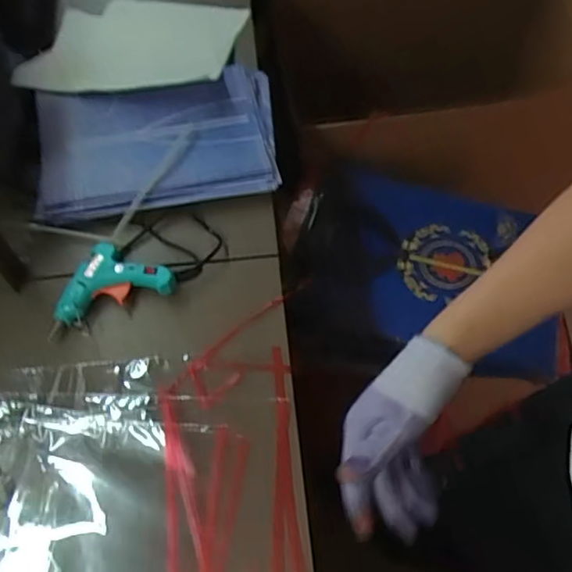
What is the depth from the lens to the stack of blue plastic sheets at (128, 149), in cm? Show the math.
Edges: (40, 163), (274, 130)
Physical size parallel to the image plane ≈ 31.5 cm
Size in pixels = sqrt((274 - 40)^2 + (163 - 130)^2) = 236 px
Focal length ≈ 560 px
Depth = focal length * physical size / size in pixels = 560 * 31.5 / 236 = 74.7 cm
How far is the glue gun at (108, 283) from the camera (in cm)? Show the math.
Edges: (54, 318), (174, 274)
Physical size parallel to the image plane ≈ 14.3 cm
Size in pixels = sqrt((174 - 54)^2 + (318 - 274)^2) = 128 px
Depth = focal length * physical size / size in pixels = 560 * 14.3 / 128 = 62.6 cm
